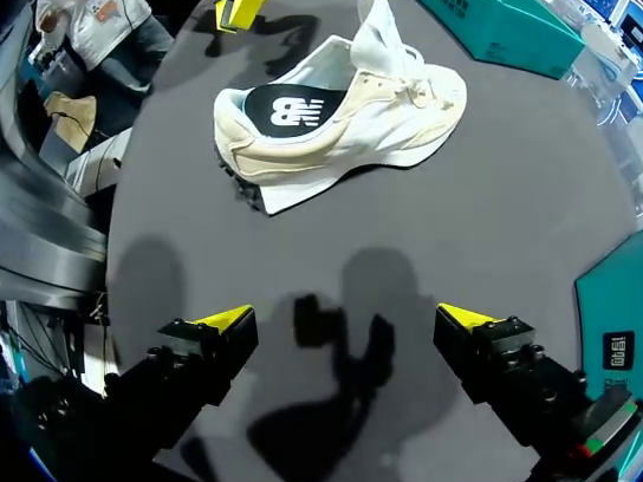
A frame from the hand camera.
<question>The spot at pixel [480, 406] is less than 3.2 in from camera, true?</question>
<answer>no</answer>
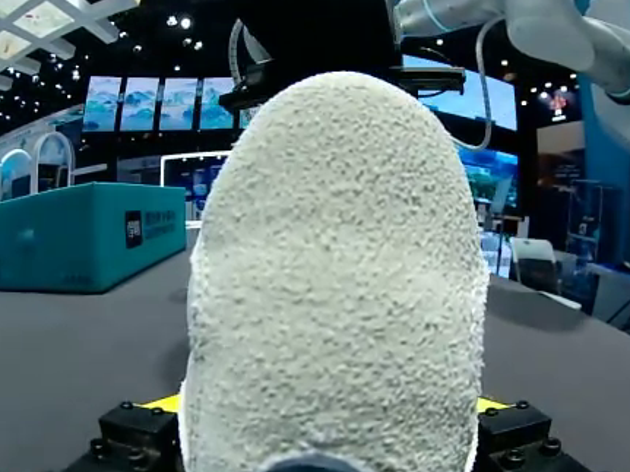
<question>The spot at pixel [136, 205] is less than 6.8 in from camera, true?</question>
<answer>no</answer>
